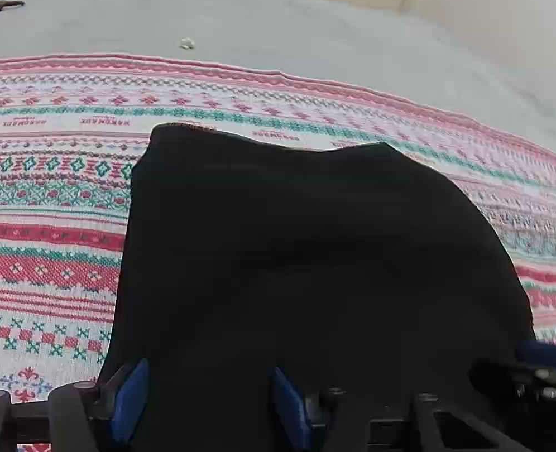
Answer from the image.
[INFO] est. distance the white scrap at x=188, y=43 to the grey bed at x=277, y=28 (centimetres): 25.9
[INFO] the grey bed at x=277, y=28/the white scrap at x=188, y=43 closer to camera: white scrap
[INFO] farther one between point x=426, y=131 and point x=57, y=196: point x=426, y=131
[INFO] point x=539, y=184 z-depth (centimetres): 50.1
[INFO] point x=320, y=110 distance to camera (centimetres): 46.7
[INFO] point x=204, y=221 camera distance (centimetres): 23.1
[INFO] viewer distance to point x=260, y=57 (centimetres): 58.2
